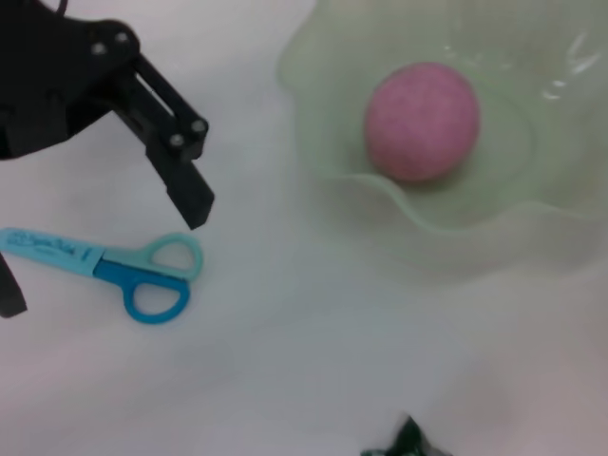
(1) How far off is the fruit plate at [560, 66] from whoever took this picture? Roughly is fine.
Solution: I'd say 366 millimetres.
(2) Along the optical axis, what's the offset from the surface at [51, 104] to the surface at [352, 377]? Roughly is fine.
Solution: Something like 102 millimetres.
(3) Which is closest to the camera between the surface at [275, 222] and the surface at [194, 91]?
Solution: Going with the surface at [275, 222].
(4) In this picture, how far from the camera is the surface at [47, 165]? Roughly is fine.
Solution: It's 368 millimetres away.
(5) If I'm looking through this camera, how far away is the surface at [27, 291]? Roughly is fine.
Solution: I'd say 317 millimetres.
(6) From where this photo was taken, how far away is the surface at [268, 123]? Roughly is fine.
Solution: Close to 382 millimetres.
